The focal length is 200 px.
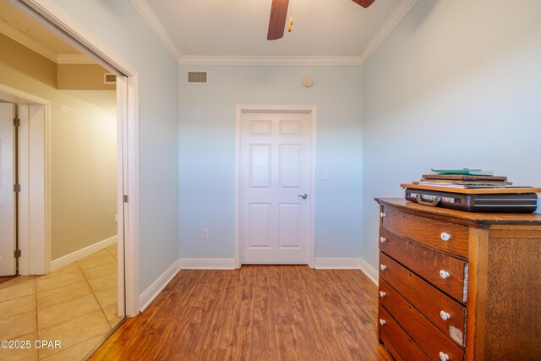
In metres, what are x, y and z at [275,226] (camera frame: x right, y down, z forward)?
(0.07, 0.62, 2.69)

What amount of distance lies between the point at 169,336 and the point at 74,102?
3065mm

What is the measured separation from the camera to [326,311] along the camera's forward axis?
70.0 inches

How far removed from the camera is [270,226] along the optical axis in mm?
2689

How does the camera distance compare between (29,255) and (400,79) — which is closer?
(400,79)

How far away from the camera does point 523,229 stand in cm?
74

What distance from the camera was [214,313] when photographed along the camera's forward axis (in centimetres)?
175

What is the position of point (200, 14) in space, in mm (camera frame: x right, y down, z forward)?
(-650, -1545, 1892)

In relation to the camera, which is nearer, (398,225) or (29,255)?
(398,225)

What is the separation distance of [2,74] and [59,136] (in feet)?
2.39

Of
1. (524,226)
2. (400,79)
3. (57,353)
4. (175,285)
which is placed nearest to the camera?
(524,226)

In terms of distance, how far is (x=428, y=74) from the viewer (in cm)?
152

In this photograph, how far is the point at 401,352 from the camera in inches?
46.1

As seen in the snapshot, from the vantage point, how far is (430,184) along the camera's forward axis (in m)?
1.05

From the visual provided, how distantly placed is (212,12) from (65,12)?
113 centimetres

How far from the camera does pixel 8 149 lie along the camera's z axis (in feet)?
7.34

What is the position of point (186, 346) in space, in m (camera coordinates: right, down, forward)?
(-0.59, 1.15, 1.41)

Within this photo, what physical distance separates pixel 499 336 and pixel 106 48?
2.55 metres

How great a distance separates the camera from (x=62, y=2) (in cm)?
112

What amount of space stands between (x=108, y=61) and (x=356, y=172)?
2.63 metres

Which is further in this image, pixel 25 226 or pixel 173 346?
pixel 25 226

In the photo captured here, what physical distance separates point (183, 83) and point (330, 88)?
6.09 feet

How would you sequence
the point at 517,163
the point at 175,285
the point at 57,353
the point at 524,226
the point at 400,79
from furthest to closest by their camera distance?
the point at 175,285
the point at 400,79
the point at 57,353
the point at 517,163
the point at 524,226
